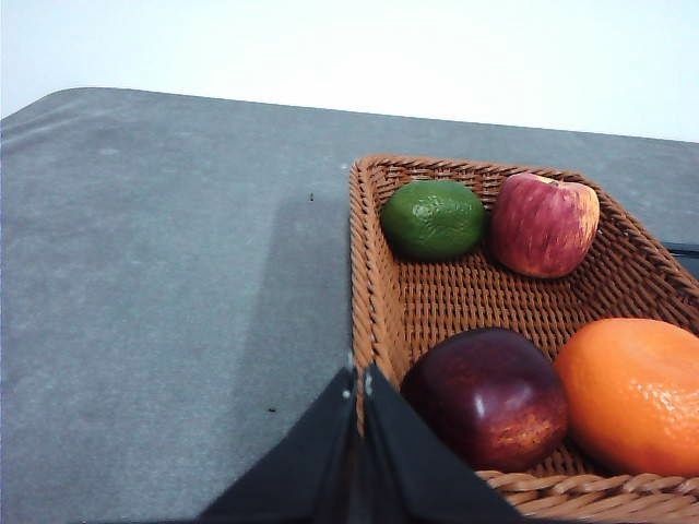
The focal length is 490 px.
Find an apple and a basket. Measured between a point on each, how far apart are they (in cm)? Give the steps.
Apple: at (544, 221), depth ≈ 32.6 cm
Basket: at (409, 305), depth ≈ 32.2 cm
Offset in the image plane ≈ 10.5 cm
Depth offset = 32.6 - 32.2 = 0.4 cm
Total distance = √(offset in the image plane² + depth offset²) = √(10.5² + 0.4²) = 10.5 cm
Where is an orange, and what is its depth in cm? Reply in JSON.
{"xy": [627, 370], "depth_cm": 21.1}
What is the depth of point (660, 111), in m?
0.722
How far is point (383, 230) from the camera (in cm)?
35.3
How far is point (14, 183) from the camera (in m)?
0.427
